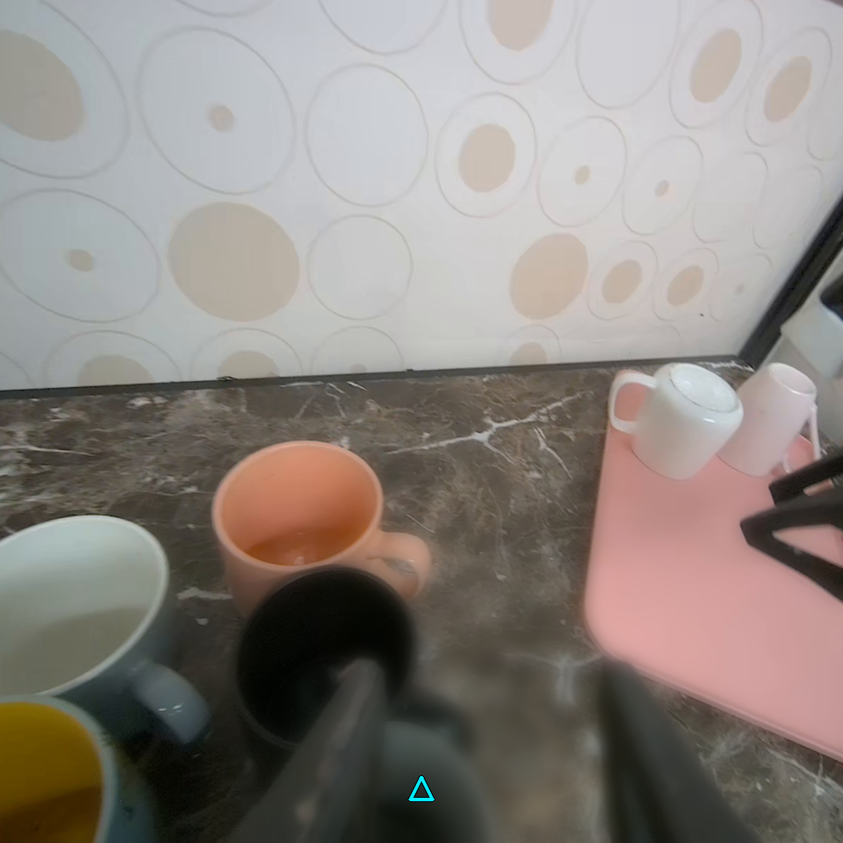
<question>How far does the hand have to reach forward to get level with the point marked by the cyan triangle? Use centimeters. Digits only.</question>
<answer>6.4</answer>
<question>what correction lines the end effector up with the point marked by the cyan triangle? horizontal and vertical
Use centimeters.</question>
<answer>left 3.1; down 15.5</answer>
